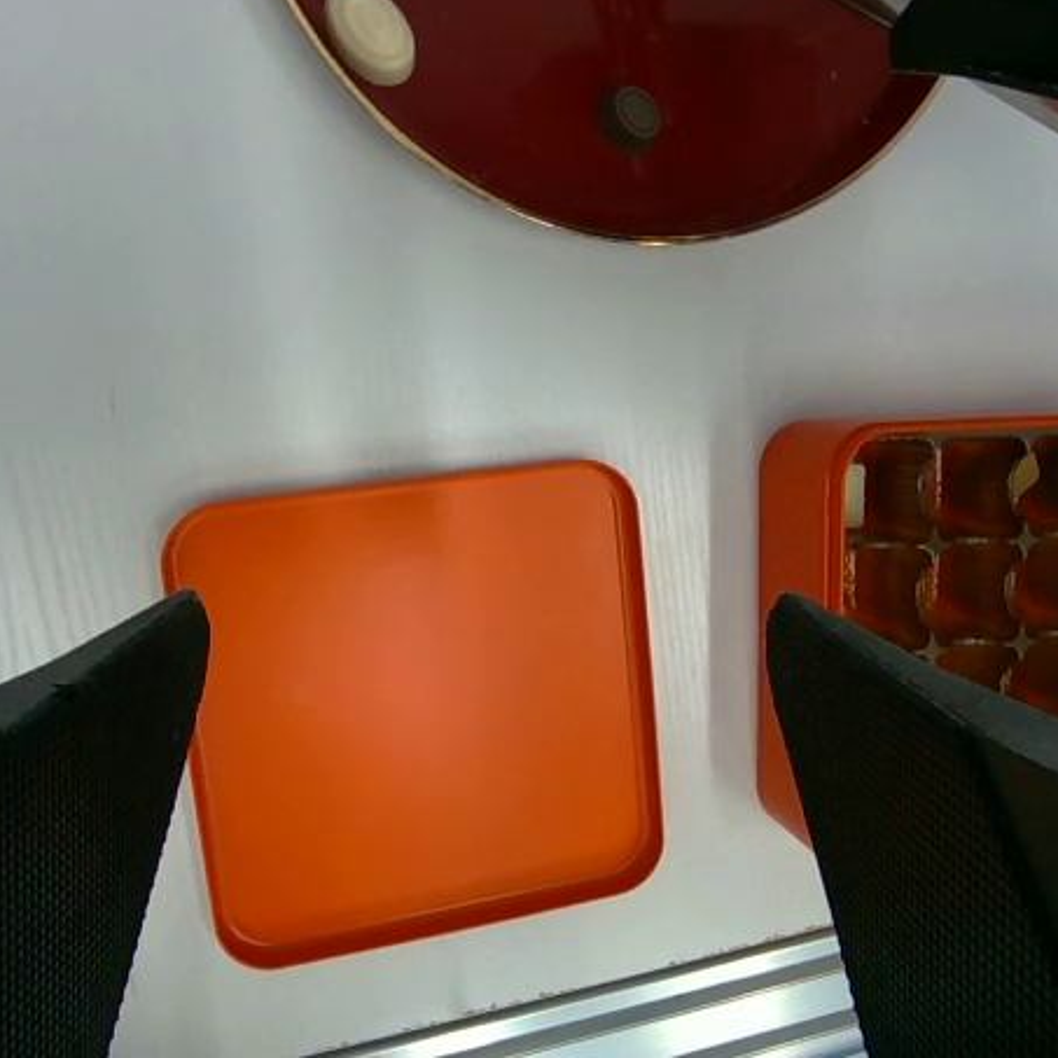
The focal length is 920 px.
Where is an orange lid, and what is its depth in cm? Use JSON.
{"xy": [423, 748], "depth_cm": 37.1}
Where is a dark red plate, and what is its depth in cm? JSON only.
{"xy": [771, 82], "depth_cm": 37.3}
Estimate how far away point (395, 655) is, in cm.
36.4
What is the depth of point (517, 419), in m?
0.367
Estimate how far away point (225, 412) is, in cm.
34.0
